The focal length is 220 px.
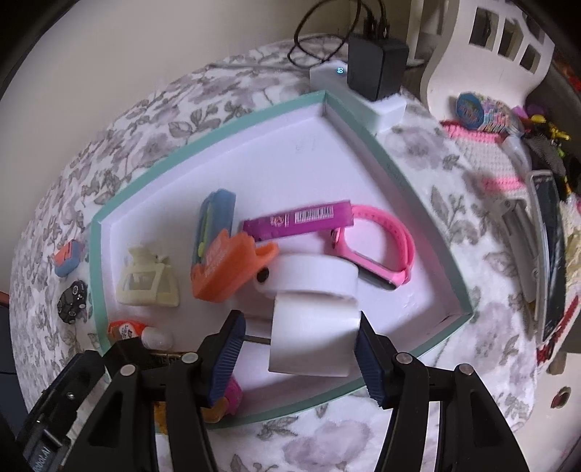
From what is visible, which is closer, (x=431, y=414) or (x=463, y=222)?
(x=431, y=414)

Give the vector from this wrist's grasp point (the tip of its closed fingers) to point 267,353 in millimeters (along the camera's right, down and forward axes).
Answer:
(-21, 34, 21)

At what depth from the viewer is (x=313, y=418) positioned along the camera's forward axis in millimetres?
134

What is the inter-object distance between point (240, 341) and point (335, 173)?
0.150 meters

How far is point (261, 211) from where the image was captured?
0.179 meters

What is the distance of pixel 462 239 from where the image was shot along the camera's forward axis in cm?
15.4

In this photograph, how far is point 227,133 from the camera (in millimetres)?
184

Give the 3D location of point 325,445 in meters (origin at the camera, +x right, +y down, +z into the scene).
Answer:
(0.024, 0.146, 0.125)

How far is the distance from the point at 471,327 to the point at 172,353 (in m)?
0.243

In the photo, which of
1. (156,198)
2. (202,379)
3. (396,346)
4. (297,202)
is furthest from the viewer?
(156,198)

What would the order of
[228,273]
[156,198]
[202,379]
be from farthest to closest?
1. [156,198]
2. [228,273]
3. [202,379]

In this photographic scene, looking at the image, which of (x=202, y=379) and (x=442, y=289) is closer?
(x=202, y=379)

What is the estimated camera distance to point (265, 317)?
0.509ft

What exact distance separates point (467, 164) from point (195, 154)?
285 millimetres

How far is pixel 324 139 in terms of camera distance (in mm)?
192

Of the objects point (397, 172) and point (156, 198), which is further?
point (156, 198)

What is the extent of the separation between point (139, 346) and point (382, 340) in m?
0.171

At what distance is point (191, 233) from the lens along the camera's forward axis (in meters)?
0.183

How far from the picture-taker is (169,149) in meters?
0.218

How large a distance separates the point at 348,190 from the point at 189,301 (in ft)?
0.524

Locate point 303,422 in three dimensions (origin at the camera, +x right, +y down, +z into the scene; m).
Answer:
(0.007, 0.125, 0.134)

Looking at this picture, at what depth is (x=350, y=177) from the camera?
17.8 cm

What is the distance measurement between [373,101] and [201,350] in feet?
0.778

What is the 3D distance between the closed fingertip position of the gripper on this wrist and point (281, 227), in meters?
0.062

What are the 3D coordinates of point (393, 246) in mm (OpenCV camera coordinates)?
(75, -7, 157)

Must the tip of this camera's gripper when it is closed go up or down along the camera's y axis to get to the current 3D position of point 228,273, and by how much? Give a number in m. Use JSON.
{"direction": "up", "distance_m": 0.027}

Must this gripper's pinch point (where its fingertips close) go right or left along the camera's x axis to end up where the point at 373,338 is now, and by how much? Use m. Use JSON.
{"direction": "right", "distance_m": 0.034}
